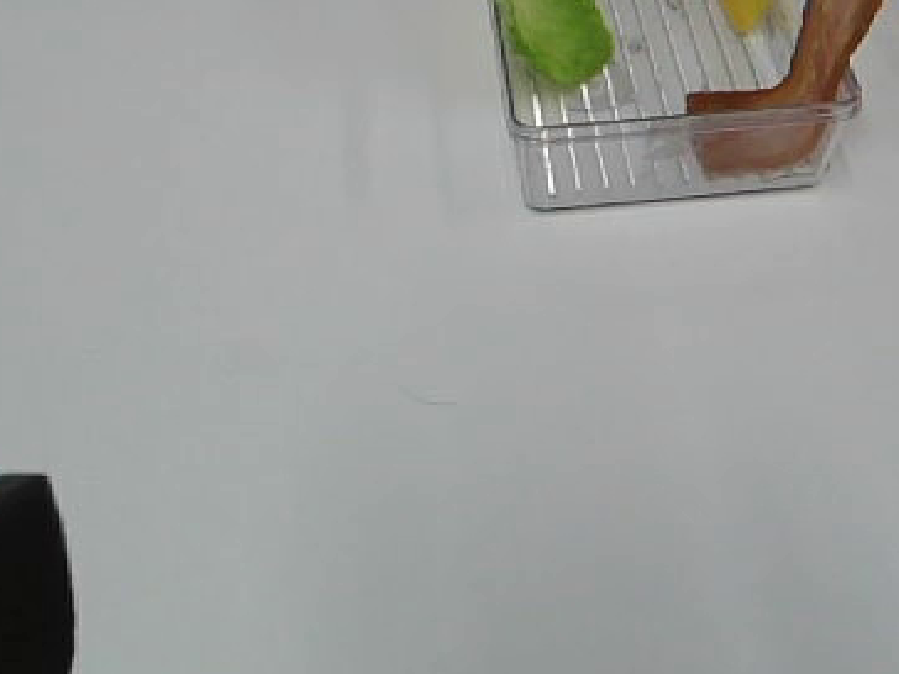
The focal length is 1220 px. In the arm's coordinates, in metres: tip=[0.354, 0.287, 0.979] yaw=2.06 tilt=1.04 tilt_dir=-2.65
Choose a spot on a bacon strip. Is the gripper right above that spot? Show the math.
Bacon strip: at (816, 53)
Spot straight below the gripper: below the image
Error right in the image ≈ 0.108 m
Error up in the image ≈ 0.301 m
Image right, in the arm's axes = (cos(yaw), sin(yaw)) = (cos(2.06), sin(2.06)) = (-0.470, 0.883)
Image up, in the arm's axes = (-sin(yaw), cos(yaw)) = (-0.883, -0.470)
Move = error right * image right + error up * image up = 0.108 * (-0.470, 0.883) + 0.301 * (-0.883, -0.470) = (-0.317, -0.046) m
Target = tip + move = (0.354, 0.287) + (-0.317, -0.046) = (0.037, 0.241) m
Length of the move = sqrt((-0.317)^2 + (-0.046)^2) = 0.320 m
Lined up (within 0.02 m)? 0.320 >= 0.02, so no
